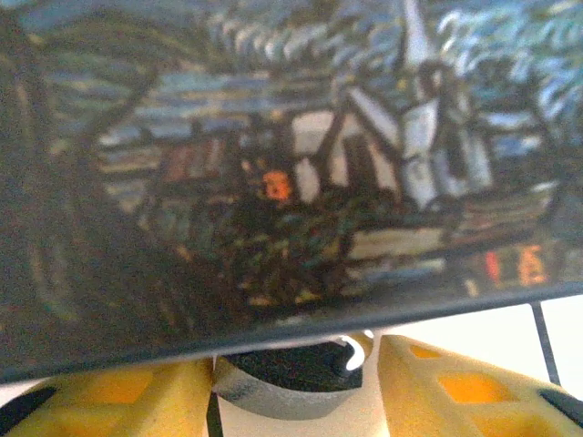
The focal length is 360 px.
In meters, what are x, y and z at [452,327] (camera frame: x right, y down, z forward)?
(0.048, 0.031, 0.105)

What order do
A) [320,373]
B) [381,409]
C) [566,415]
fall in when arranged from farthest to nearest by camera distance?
[381,409]
[320,373]
[566,415]

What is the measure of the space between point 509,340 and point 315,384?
0.216ft

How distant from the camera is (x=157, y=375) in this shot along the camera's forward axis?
2.77 inches

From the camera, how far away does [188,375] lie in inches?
2.91

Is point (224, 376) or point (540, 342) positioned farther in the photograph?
point (540, 342)

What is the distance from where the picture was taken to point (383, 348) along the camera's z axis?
8.8 centimetres

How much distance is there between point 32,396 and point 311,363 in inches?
2.04

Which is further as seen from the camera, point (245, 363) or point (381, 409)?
point (381, 409)

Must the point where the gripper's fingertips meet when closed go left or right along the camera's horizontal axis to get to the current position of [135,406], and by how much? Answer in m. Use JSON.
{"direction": "left", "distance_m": 0.027}

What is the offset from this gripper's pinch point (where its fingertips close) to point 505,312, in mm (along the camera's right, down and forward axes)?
(63, -7, 13)

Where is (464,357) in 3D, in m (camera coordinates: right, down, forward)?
(0.037, 0.029, 0.077)

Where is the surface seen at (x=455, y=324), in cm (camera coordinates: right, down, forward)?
(4.9, 3.1, 10.5)

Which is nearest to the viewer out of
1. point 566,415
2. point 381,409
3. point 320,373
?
point 566,415

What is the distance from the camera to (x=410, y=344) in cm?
8.3

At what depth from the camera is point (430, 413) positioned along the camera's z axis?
6.1 centimetres

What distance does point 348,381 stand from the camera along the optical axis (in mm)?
80

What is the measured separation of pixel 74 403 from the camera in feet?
0.197

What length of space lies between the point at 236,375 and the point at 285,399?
0.012 metres

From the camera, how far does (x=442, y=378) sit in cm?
7.0

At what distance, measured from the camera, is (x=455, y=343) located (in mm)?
105

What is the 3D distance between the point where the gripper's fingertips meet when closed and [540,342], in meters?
0.074

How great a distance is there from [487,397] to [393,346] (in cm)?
2.0

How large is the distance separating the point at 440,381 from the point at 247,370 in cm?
3.9
